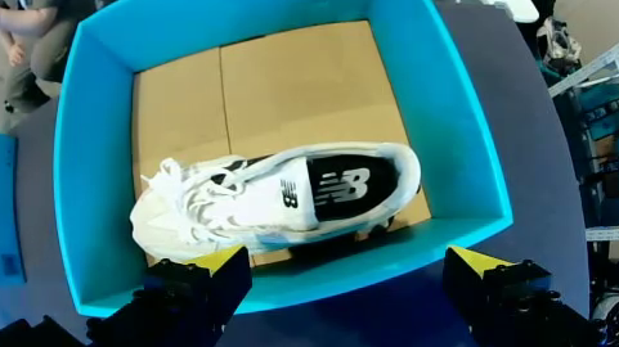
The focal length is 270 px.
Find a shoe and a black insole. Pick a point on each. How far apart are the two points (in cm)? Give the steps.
Shoe: at (308, 194), depth: about 18.7 cm
Black insole: at (350, 183), depth: about 25.9 cm
Difference across the image: about 3.1 cm
Depth difference = 25.9 - 18.7 = 7.2 cm
Distance = sqrt(difference across the image^2 + depth difference^2) = sqrt(3.1^2 + 7.2^2) = 7.8 cm
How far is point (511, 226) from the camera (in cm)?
32.2
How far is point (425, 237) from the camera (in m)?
0.210
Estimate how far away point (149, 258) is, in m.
0.248
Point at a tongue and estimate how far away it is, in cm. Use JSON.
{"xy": [276, 198], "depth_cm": 19.1}
